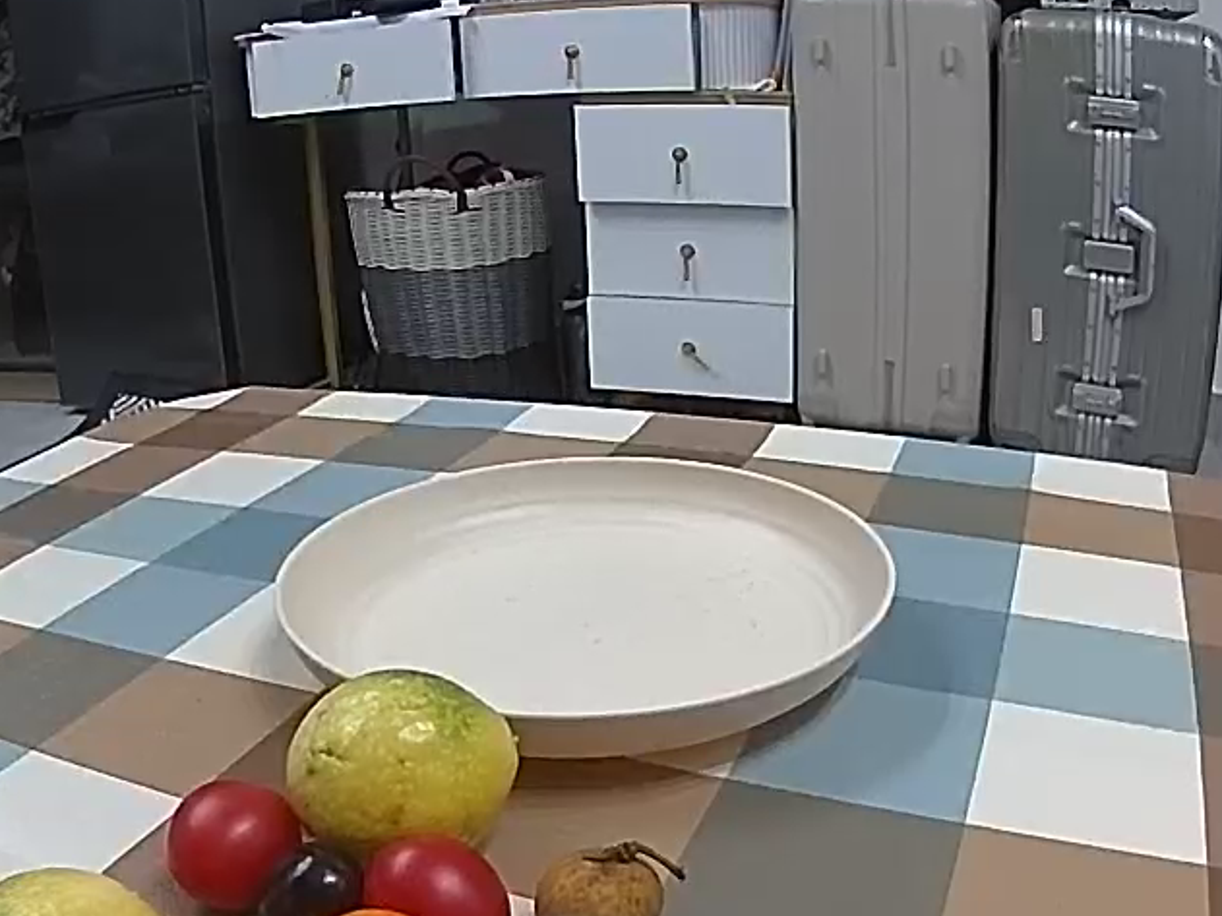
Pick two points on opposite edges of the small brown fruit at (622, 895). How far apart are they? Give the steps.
True size ≈ 2.5 cm
Edge pixels: (552, 863), (661, 913)
Apparent size = √((661 - 552)² + (913 - 863)²) = 120 px
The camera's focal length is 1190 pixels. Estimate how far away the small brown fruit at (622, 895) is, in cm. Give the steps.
Depth = focal length · true size / apparent size = 1190 · 2.5 / 120 = 24.8 cm
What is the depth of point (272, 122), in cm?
208.4
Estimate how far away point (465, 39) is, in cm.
175.3
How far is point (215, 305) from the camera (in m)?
2.17
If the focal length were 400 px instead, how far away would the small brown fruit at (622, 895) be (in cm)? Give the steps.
Depth = focal length · true size / apparent size = 400 · 2.5 / 120 = 8.3 cm
